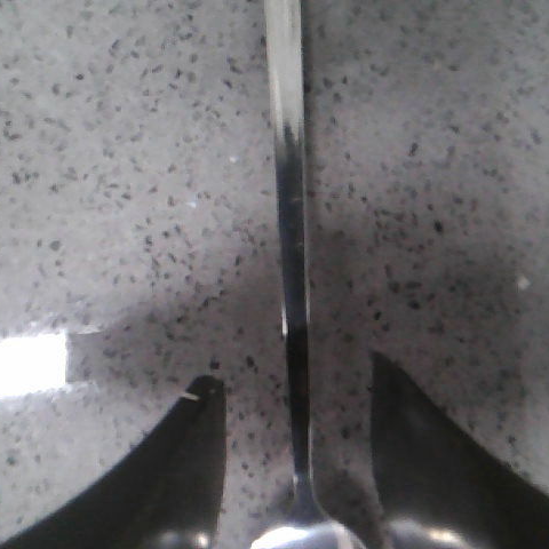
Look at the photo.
The spoon handle, left or right of the fingertips, and how much? left 0.006 meters
Looking at this photo, what's the depth of the spoon handle? 0.137 meters
From the gripper's perspective, how far above or below its aim is the spoon handle? up 0.076 meters
